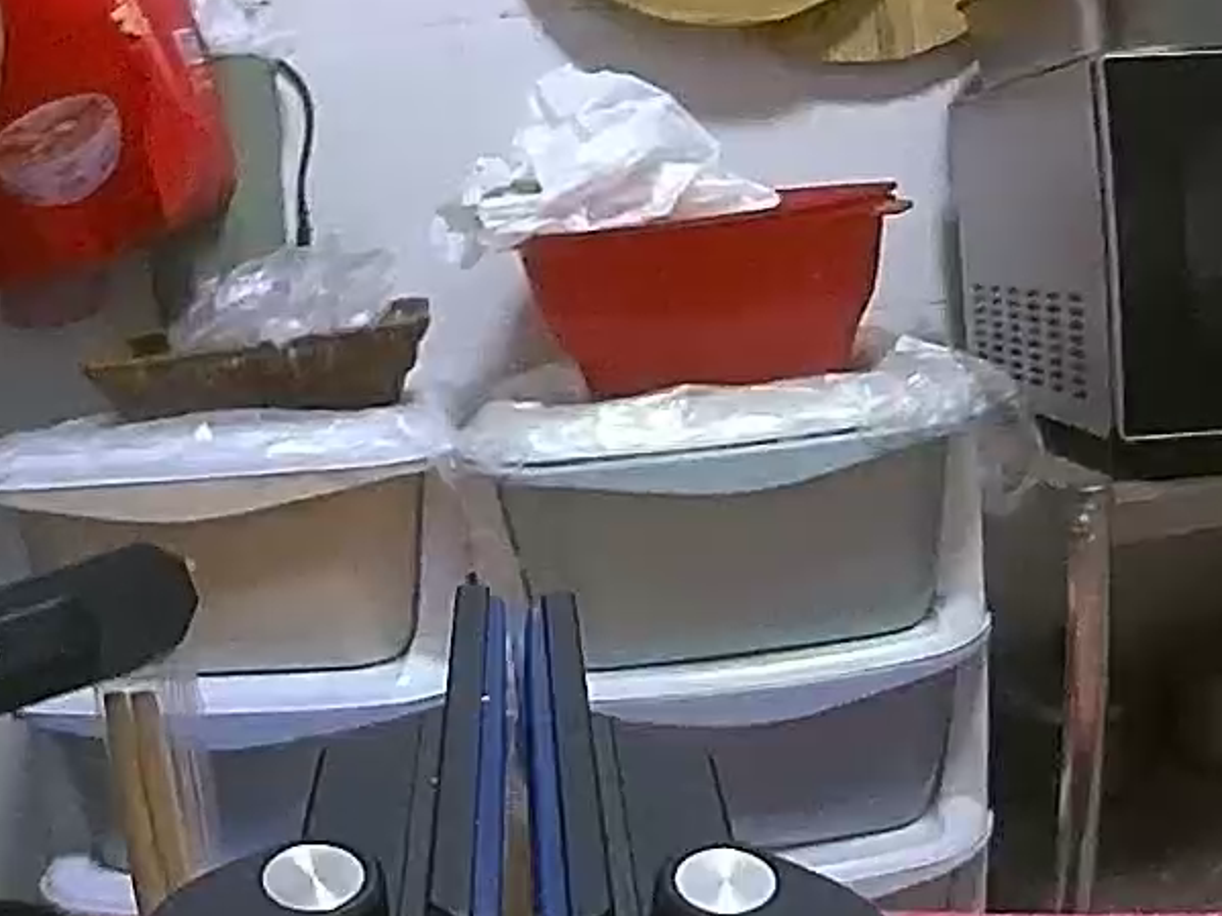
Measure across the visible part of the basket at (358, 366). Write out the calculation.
Real size ≈ 23.3 cm
Edge pixels: (100, 394), (419, 348)
Size in pixels = √((419 − 100)² + (394 − 348)²) = 322 px
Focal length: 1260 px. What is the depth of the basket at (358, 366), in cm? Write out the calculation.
Depth = focal length × real size / size in pixels = 1260 × 23.3 / 322 = 91.2 cm
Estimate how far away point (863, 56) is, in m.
1.087
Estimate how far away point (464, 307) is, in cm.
110.9
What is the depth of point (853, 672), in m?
0.773
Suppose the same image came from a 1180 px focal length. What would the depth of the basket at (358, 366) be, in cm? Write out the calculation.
Depth = focal length × real size / size in pixels = 1180 × 23.3 / 322 = 85.4 cm
